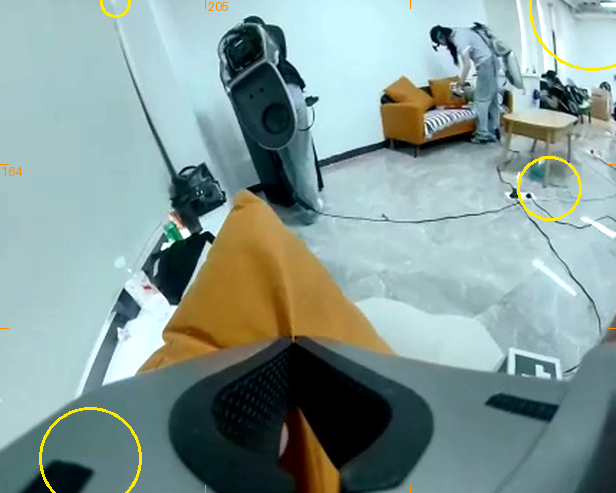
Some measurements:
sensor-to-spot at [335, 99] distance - 6.8 ft.
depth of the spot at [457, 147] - 6.7 ft.
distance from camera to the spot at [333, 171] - 7.4 ft.
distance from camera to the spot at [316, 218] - 5.1 ft.
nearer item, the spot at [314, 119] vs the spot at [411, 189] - The spot at [411, 189].
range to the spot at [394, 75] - 6.6 ft.
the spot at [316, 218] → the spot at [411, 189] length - 2.6 ft.
